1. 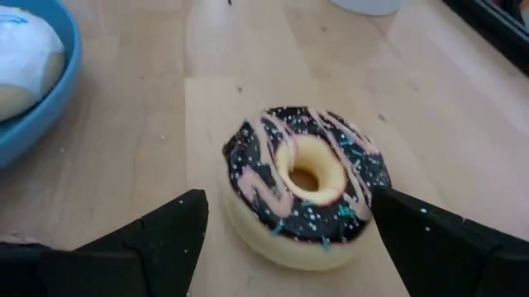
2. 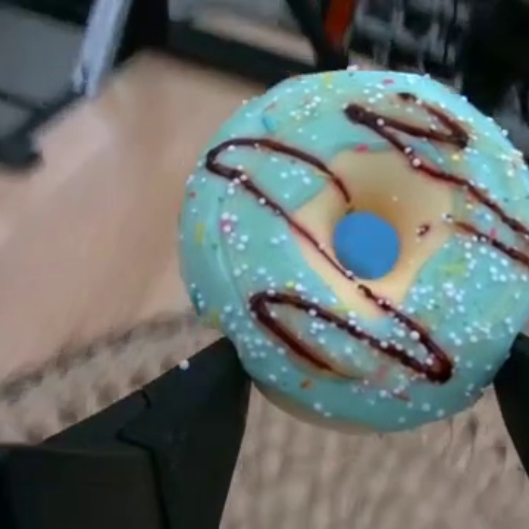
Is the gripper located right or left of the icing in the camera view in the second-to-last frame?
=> Right
